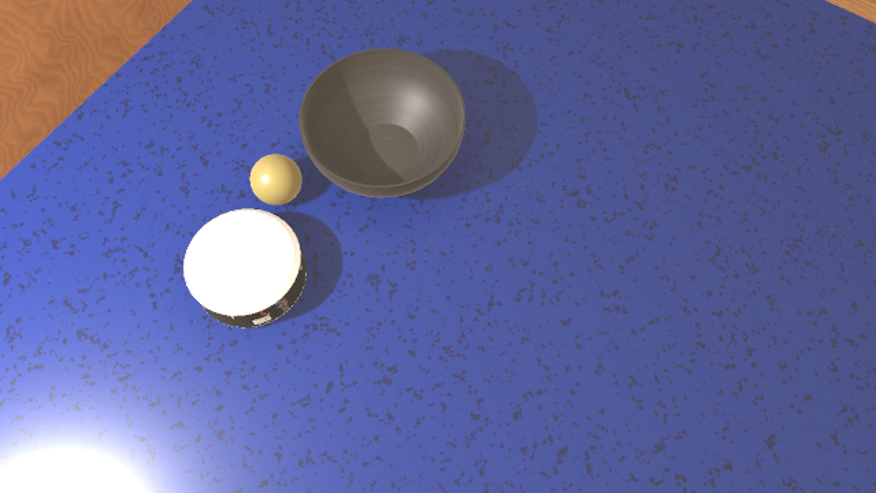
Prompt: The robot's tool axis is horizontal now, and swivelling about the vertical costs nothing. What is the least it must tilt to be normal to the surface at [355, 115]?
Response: 56°

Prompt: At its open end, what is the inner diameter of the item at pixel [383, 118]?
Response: 12.4 centimetres

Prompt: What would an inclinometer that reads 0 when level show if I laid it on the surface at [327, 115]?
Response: 50°

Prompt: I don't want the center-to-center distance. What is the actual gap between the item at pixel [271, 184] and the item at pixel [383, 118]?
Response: 1.4 centimetres

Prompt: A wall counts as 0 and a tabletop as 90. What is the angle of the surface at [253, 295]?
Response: 90°

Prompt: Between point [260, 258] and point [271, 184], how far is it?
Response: 6.1 centimetres

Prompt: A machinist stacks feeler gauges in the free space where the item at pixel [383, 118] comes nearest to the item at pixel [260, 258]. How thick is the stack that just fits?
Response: 4.6 centimetres

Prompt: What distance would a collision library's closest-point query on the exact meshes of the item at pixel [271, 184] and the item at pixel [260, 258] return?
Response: 1.3 centimetres

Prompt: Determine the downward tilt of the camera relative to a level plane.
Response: 65°

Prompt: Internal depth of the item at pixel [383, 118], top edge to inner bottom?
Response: 5.0 centimetres

